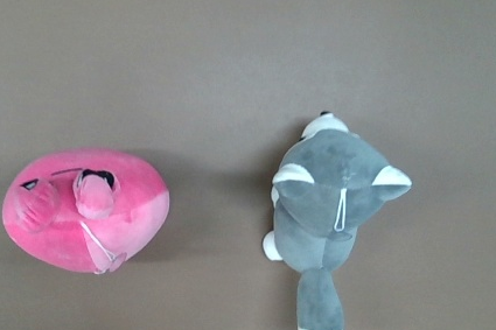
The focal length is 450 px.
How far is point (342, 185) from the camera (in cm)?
45.4
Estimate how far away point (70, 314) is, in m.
0.628
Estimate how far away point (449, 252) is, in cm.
61.3
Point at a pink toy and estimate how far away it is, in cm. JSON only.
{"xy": [88, 210], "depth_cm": 42.3}
